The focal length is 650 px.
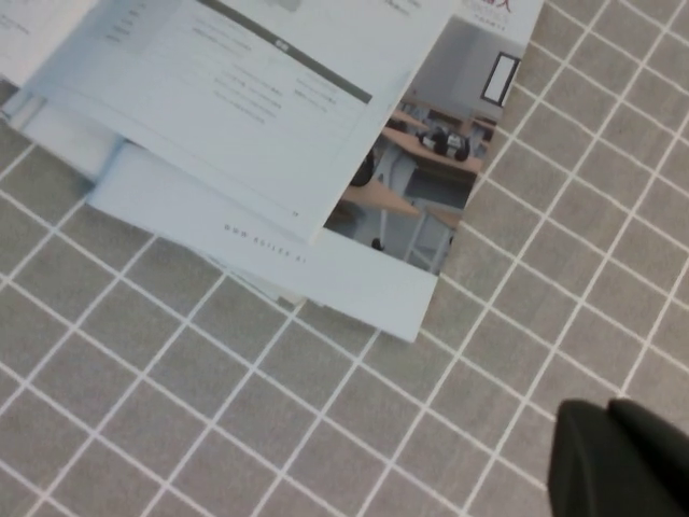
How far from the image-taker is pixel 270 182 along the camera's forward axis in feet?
1.354

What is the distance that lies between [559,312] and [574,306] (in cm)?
1.2

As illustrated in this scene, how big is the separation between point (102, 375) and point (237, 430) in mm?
82

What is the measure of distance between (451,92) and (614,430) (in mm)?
386

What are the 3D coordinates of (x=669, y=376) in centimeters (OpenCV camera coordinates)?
(21.1, 6.7, 42.7)

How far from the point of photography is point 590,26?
19.61 inches

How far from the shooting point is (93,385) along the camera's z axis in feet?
1.215

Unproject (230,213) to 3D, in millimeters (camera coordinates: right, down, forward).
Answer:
(-69, -37, 405)

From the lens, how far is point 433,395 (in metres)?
0.399

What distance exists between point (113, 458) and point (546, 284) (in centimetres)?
28.5

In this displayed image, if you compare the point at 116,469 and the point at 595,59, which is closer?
the point at 116,469

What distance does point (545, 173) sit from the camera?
0.457m

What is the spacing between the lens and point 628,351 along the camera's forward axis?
427 millimetres

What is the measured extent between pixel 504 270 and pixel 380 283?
0.282 feet

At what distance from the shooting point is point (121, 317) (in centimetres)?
38.3

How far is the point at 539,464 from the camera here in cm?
39.6

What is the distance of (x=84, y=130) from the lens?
1.325 ft

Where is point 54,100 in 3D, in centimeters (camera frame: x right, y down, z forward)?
(-17.7, -10.6, 40.4)

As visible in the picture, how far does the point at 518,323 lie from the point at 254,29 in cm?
26.1
